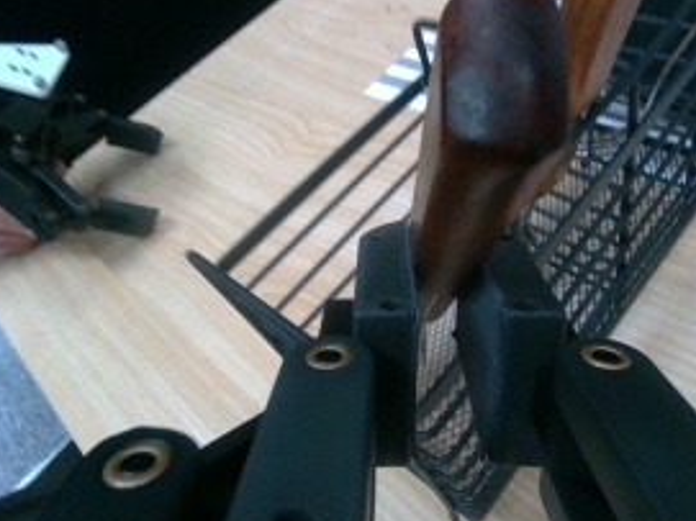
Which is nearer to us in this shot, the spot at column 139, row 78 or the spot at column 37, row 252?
the spot at column 37, row 252
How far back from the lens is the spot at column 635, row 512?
52 mm
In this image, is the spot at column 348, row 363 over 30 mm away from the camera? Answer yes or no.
yes
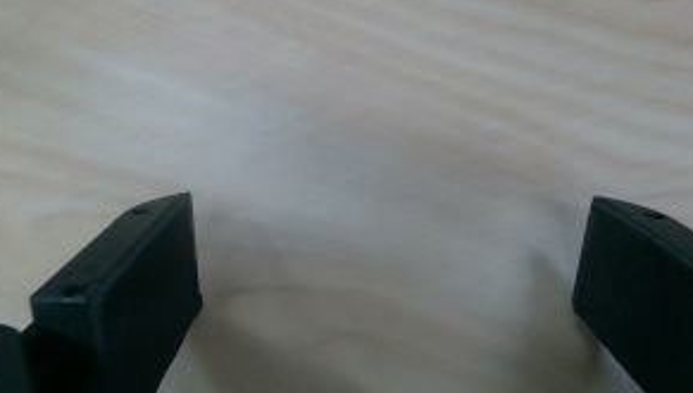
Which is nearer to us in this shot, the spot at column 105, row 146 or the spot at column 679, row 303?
the spot at column 679, row 303
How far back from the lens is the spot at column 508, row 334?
112 mm
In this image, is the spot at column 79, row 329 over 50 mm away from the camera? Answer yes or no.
yes
